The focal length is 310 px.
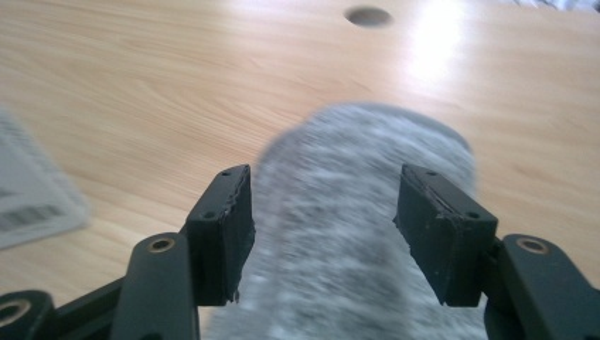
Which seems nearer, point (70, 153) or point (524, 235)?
point (524, 235)

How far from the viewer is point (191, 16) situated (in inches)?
13.63

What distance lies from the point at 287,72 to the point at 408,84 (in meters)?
0.103

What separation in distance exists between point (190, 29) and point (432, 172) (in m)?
0.319

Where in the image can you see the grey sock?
(354, 234)

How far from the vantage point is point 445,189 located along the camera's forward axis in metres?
0.082

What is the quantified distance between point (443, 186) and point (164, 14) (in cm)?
37.5

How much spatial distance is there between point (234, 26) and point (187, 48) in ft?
0.197

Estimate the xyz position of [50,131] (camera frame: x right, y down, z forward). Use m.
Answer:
(-0.186, -0.029, 0.228)

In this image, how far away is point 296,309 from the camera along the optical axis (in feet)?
0.439

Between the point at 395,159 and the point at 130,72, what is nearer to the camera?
the point at 395,159

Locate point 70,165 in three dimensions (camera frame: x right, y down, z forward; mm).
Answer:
(-155, -3, 207)

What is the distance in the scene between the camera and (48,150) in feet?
0.705

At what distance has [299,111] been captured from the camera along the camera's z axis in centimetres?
23.7

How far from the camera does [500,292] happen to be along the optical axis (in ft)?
0.207

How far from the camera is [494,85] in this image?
0.254 m

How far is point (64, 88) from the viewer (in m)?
0.262

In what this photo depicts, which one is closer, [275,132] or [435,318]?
[435,318]
